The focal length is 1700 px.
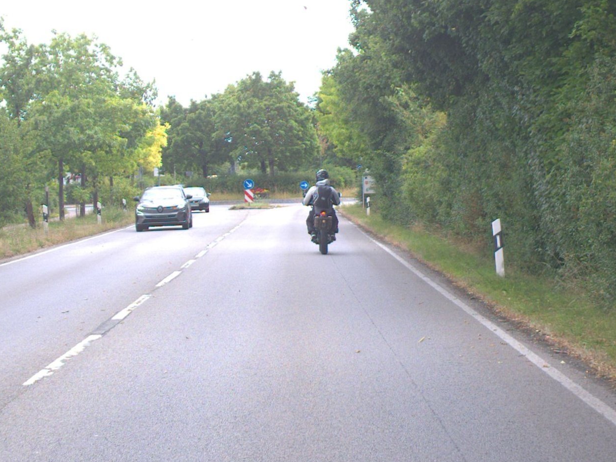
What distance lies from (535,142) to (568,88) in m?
4.60

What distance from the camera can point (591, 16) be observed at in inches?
777

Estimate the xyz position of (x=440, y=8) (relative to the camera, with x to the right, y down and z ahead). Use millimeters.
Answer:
(1989, -3324, 25467)

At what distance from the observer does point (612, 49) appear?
18.6m

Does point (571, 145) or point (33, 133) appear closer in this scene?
point (571, 145)

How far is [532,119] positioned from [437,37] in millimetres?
5632

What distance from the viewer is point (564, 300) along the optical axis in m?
20.4

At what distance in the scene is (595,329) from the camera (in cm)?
1649

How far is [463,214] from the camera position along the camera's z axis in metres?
41.7

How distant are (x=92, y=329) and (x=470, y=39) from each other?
14250mm

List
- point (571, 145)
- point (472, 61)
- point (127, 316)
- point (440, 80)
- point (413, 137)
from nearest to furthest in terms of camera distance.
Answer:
point (127, 316)
point (571, 145)
point (472, 61)
point (440, 80)
point (413, 137)

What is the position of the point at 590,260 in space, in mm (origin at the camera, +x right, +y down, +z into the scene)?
(3668, 383, 22088)

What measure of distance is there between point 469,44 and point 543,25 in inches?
329

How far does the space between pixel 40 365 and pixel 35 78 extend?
143ft

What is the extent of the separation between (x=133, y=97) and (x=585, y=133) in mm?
46838

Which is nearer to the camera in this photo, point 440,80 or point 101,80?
point 440,80

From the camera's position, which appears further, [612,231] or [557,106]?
[557,106]

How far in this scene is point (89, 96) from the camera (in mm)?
65582

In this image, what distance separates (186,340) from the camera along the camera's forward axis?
15992mm

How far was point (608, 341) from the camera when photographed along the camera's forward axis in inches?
613

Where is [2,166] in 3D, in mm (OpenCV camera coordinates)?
(-8871, -1875, 49227)

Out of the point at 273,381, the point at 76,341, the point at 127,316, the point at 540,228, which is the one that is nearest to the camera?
the point at 273,381

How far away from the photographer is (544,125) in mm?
24222
